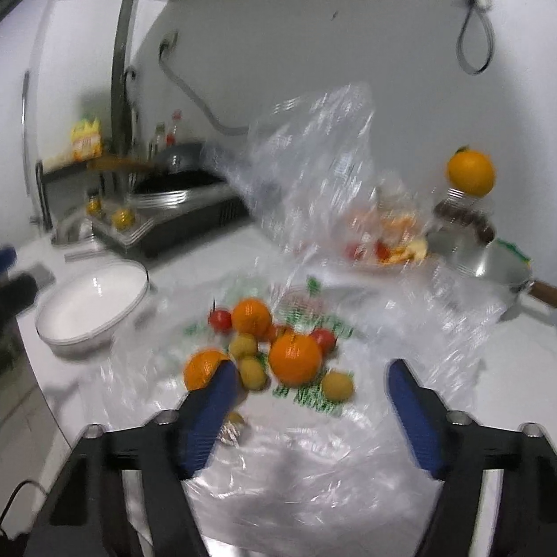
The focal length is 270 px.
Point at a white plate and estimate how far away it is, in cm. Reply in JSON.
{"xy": [84, 307], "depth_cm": 27.9}
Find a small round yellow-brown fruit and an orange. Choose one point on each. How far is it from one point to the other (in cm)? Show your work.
Small round yellow-brown fruit: at (336, 385), depth ≈ 20.5 cm
Orange: at (294, 355), depth ≈ 21.2 cm
Gap across the image ≈ 4.0 cm
Depth gap = 21.2 − 20.5 = 0.7 cm
Total distance = √(gap across the image² + depth gap²) = √(4.0² + 0.7²) = 4.1 cm
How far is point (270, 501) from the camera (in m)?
0.138
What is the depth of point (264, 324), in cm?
25.4
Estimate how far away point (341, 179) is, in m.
0.370
